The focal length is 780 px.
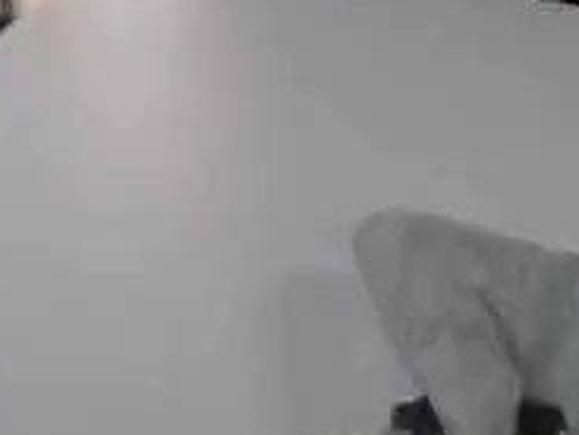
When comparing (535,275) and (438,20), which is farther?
(438,20)

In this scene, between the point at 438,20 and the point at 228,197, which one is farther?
the point at 438,20

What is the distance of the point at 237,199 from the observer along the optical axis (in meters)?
0.308

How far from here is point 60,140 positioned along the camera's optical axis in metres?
0.340

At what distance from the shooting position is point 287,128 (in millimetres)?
352

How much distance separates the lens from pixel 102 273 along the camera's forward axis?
0.273 meters

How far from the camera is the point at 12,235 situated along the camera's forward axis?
28.9cm

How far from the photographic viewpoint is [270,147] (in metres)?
0.339

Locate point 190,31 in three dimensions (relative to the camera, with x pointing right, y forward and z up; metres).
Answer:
(-0.050, 0.432, 0.098)

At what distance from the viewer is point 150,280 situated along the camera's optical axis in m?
0.269

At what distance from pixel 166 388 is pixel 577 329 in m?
0.125

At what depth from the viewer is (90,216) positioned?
0.299m

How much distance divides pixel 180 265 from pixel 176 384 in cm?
5.3

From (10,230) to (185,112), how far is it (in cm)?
10.1

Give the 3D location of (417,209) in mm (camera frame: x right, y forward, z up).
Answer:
(50, 302, 3)

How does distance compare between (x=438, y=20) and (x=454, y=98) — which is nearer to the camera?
(x=454, y=98)

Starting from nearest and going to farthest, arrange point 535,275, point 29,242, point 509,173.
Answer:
point 535,275 < point 29,242 < point 509,173

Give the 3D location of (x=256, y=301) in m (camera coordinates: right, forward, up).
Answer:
(-0.010, 0.260, -0.027)

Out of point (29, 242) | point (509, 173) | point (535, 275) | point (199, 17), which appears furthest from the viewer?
point (199, 17)

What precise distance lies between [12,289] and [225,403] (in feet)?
0.276

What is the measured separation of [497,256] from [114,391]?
12.7cm

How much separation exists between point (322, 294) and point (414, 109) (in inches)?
5.51

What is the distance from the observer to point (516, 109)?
0.372 meters
